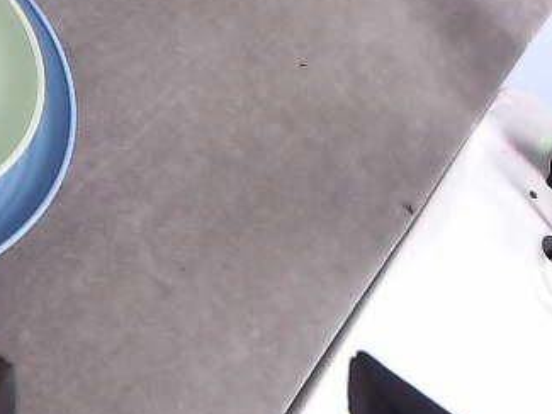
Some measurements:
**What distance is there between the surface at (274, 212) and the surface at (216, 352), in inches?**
About 3 in

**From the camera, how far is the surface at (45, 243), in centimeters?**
About 35 cm

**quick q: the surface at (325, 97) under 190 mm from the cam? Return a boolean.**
False

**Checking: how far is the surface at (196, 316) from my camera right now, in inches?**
About 15 in

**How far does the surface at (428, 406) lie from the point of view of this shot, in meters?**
About 0.11 m

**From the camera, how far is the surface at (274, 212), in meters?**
About 0.42 m

